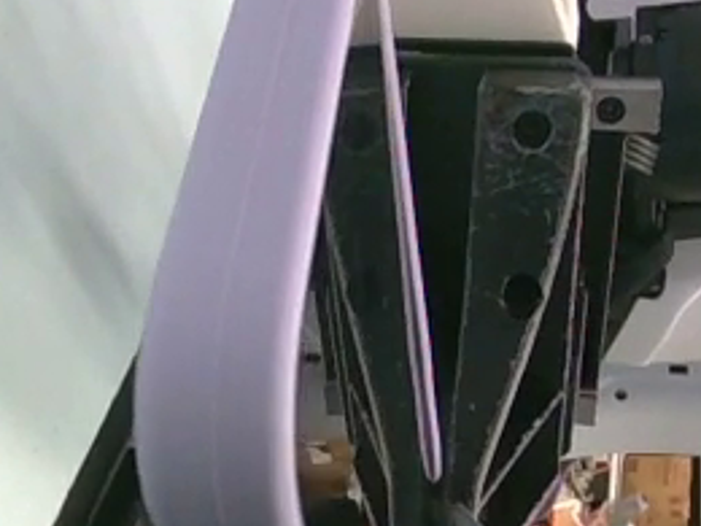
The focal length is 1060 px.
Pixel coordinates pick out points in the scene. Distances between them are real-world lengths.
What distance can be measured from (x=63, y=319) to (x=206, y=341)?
1.118 feet

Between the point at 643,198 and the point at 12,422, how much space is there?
8.95 inches

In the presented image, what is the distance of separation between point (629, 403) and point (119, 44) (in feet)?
0.88

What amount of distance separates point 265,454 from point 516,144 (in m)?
0.14

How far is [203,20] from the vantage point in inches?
21.56

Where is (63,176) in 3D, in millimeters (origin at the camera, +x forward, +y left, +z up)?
(419, 113, 33)

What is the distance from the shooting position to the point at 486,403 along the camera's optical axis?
0.21 m

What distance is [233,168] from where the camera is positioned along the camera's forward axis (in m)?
0.09

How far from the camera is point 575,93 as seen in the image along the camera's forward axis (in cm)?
21.3

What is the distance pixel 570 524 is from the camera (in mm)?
3937

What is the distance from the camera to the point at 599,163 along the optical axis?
25.0 centimetres

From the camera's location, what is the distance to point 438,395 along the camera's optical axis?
0.705ft

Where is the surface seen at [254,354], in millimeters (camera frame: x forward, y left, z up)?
(83, 8, -7)

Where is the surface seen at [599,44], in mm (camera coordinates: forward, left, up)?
(321, -73, 63)

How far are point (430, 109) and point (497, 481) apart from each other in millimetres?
84

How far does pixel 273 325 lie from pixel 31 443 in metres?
0.32

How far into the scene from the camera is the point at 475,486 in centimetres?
20.8

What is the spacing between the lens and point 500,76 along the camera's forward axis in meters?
0.22
